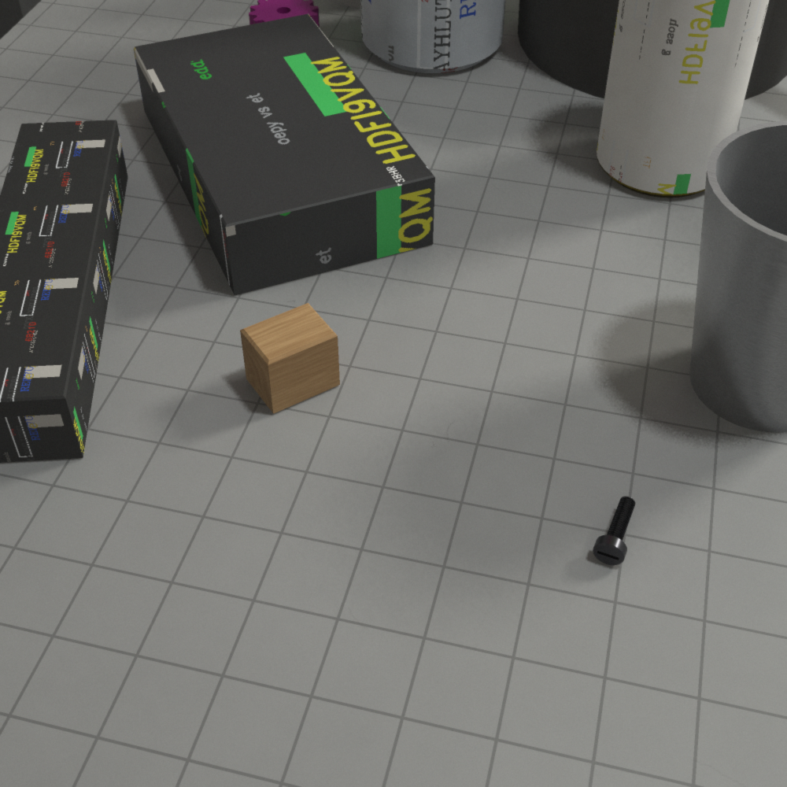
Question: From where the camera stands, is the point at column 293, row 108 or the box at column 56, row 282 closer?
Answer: box at column 56, row 282

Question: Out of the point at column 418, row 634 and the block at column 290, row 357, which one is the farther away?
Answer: block at column 290, row 357

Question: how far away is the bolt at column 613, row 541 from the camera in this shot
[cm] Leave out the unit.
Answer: 38.9

